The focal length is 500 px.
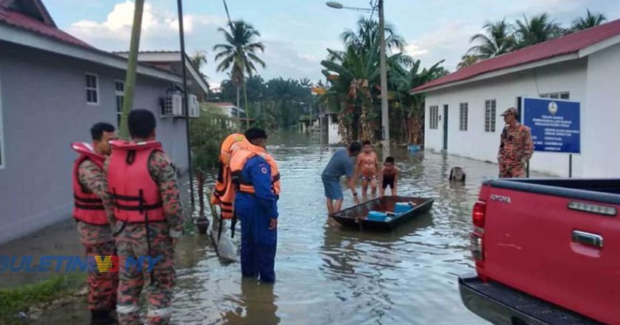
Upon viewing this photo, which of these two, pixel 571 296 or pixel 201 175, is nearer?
pixel 571 296

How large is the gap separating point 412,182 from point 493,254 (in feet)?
37.1

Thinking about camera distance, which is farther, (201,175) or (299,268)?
(201,175)

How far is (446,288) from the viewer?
5.73 metres

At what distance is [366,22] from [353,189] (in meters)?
24.7

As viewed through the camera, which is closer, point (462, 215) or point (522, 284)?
point (522, 284)

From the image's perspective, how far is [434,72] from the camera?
3046 centimetres

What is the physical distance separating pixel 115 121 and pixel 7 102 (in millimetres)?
3896

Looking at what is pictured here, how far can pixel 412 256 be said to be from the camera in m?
6.99

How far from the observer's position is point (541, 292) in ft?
10.5

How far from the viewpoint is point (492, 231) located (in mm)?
3542

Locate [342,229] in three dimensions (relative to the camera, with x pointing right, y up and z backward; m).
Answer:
(0.55, -1.15, -8.59)

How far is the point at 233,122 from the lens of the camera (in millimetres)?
20225

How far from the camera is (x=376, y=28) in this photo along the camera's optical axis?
32.7m

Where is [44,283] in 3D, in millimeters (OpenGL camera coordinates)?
(-2757, -1256, -5179)

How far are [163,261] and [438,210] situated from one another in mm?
7446

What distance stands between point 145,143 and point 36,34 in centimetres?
456

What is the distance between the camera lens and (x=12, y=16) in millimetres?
8738

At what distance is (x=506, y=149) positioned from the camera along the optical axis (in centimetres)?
822

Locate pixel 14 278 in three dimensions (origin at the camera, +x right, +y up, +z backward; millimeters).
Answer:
(-3399, -1338, -5737)

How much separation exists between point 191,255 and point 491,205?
476cm

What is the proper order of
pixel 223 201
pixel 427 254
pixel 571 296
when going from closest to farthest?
pixel 571 296, pixel 223 201, pixel 427 254

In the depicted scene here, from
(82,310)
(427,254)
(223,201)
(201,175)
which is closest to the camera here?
(82,310)
